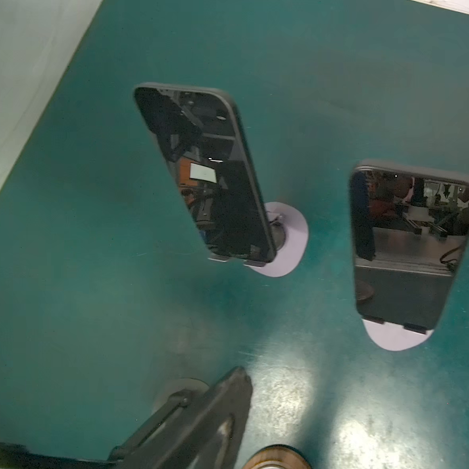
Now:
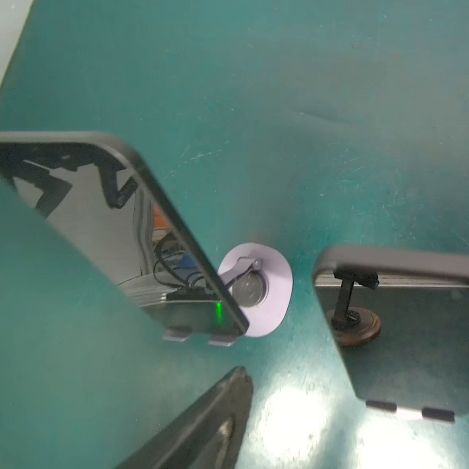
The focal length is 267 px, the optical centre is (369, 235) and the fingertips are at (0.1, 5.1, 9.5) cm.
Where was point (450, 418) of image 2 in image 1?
[422, 331]
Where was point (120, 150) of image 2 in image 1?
[228, 100]
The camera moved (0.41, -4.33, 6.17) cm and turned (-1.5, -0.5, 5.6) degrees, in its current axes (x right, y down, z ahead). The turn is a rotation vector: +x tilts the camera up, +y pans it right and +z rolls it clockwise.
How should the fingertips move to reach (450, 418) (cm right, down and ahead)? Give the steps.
Match in image 1: (422, 331)
Lens distortion: small
Corrected for the turn = (422, 331) rotated by (1.5, 0.5, -5.6) degrees = (433, 318)
Shift in y = 318 - 418 = -100 px
Pixels from centre = 318 - 235 = 83 px
Depth = (focal length · move down - pixels from centre · move ahead) / shift = (267 · (-4.33) - 83 · 6.17) / (-100) = (-1156.11 - 512.11) / (-100) = -1668.22 / (-100) = 16.7 cm
Right of the camera ≈ 5.1 cm
Down from the camera ≈ 10.7 cm
Offset = (right, down, depth) - fingertips = (5.1, 10.7, 16.7) - (0.1, 5.1, 9.5) = (5.0, 5.6, 7.2) cm
Between the fingers? no
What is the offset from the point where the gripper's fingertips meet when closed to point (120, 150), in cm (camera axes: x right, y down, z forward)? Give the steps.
Match in image 1: (228, 100)
Lens distortion: small
Corrected for the turn = (228, 100) rotated by (1.5, 0.5, -5.6) degrees = (216, 106)
Shift in x = 216 - 120 = 96 px
Pixels from centre = 216 - 369 = -153 px
Depth = (focal length · move right - pixels from centre · move ahead) / shift = (267 · 0.41 - (-153) · 6.17) / 96 = (109.47 - (-944.01)) / 96 = 1053.48 / 96 = 11.0 cm
Right of the camera ≈ -10.3 cm
Down from the camera ≈ -3.2 cm
Offset = (right, down, depth) - fingertips = (-10.3, -3.2, 11.0) - (0.1, 5.1, 9.5) = (-10.4, -8.3, 1.5) cm
Between the fingers? no
